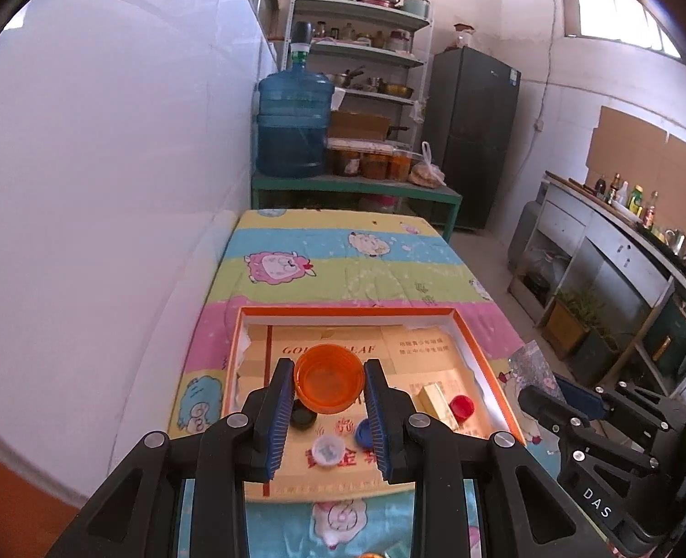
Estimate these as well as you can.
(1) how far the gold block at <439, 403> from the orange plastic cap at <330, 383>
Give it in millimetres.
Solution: 207mm
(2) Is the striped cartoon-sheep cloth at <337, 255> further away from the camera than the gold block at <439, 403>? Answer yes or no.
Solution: yes
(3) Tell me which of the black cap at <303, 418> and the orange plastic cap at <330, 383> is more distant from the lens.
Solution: the black cap
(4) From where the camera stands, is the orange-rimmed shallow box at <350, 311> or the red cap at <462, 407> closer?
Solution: the red cap
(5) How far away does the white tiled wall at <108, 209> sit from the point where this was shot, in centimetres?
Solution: 14.9cm
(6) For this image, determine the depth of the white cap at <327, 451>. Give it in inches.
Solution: 8.8in
